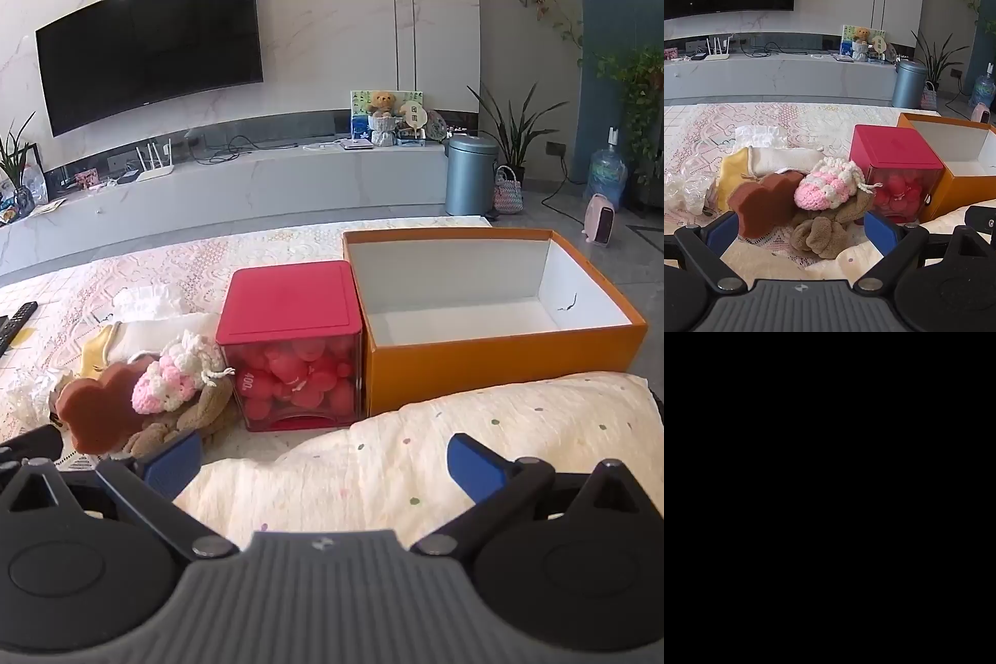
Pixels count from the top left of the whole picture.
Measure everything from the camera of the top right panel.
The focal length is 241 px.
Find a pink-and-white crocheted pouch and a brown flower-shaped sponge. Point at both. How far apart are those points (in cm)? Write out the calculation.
Pink-and-white crocheted pouch: at (825, 187), depth ≈ 29.7 cm
Brown flower-shaped sponge: at (764, 202), depth ≈ 30.6 cm
Gap across the image ≈ 8.1 cm
Depth gap = 30.6 − 29.7 = 0.9 cm
Total distance = √(gap across the image² + depth gap²) = √(8.1² + 0.9²) = 8.1 cm
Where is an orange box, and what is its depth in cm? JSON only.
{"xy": [985, 180], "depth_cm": 29.5}
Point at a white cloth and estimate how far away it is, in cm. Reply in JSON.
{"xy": [784, 158], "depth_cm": 40.2}
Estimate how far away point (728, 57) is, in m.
1.72
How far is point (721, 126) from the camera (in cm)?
59.4
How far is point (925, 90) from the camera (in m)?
1.78
